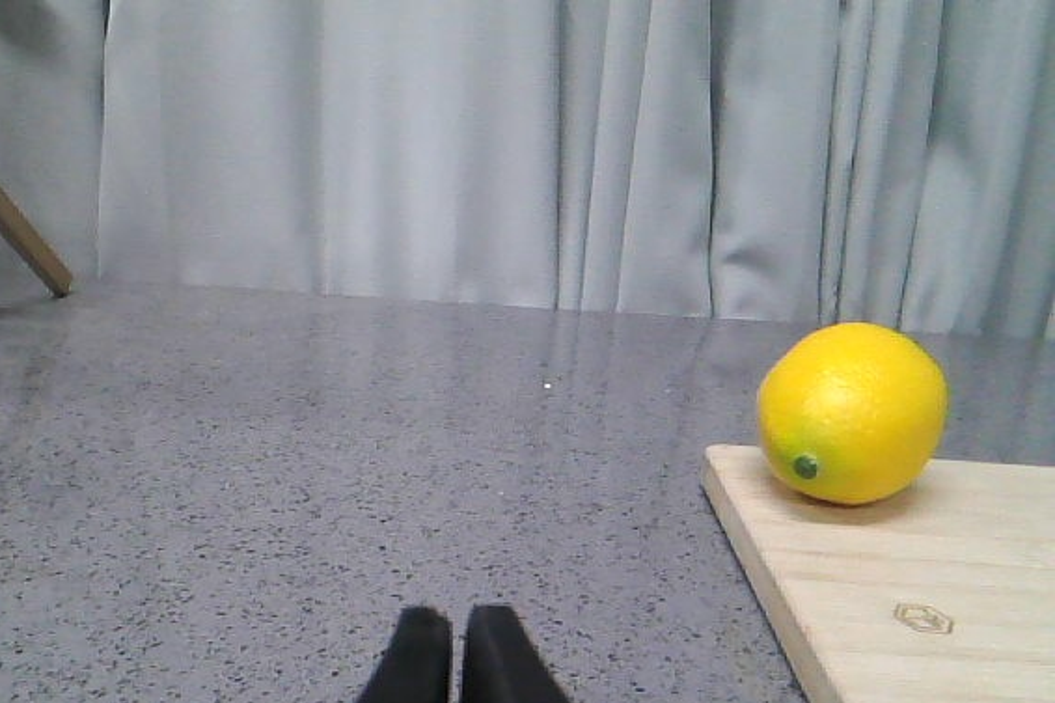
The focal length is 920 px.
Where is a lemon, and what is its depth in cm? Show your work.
Location: (854, 401)
Edges: (759, 413), (945, 413)
Size in pixels = 945 - 759 = 186 px
Real size ≈ 6.7 cm
Distance from the camera = focal length × real size / size in pixels = 920 × 6.7 / 186 = 33.1 cm
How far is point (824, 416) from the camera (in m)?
0.34
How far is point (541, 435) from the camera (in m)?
0.47
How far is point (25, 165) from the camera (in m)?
0.71
